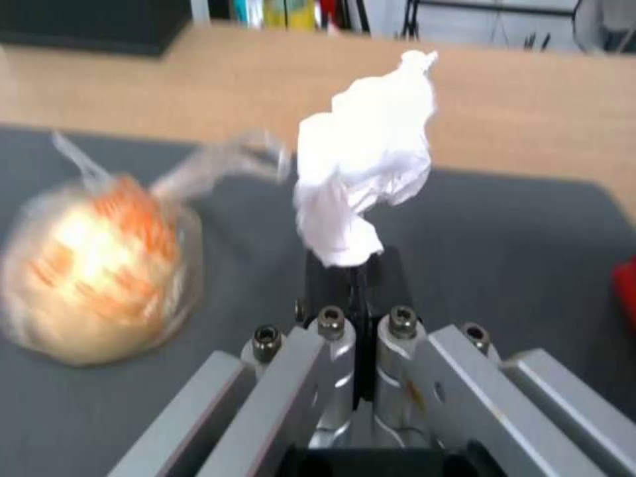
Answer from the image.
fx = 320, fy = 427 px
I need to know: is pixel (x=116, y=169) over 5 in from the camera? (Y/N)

Y.

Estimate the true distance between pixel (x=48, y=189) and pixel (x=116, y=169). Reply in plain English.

The straight-line distance between pixel (x=48, y=189) and pixel (x=116, y=169) is 2.1 in.

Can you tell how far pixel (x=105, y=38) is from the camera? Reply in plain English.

The distance from the camera to pixel (x=105, y=38) is 15.9 in.

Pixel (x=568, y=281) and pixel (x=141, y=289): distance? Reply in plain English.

In the real scene, pixel (x=568, y=281) and pixel (x=141, y=289) are separated by 11.4 in, point to point.

